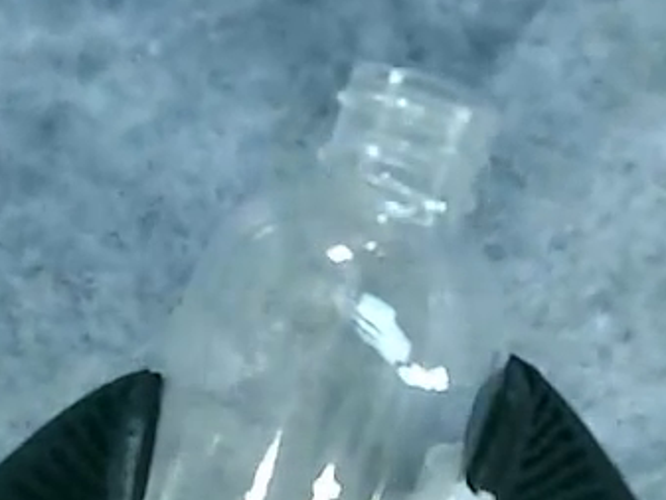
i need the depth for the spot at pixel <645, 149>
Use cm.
12.5
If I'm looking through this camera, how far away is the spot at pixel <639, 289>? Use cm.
13.4
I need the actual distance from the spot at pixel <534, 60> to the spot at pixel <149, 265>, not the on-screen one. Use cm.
6.1
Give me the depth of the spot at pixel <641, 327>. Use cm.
13.6
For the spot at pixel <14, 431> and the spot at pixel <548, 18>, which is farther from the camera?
spot at pixel <14, 431>
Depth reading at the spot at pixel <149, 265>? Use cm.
13.0
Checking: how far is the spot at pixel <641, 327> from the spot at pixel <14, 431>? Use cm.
9.8
